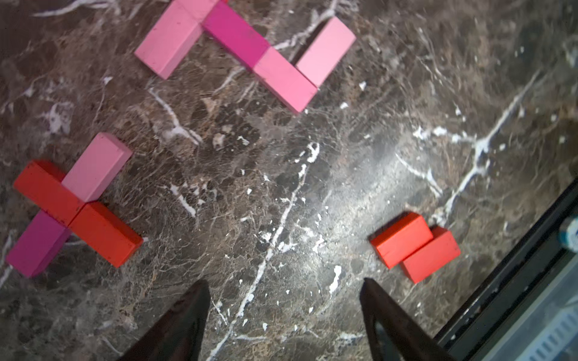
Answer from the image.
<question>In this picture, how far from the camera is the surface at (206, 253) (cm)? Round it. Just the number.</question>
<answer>22</answer>
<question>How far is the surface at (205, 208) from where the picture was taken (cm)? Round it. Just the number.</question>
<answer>22</answer>
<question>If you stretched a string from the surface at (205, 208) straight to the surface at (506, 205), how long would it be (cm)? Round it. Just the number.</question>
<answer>34</answer>
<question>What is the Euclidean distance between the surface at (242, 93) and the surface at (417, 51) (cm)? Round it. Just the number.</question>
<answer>19</answer>
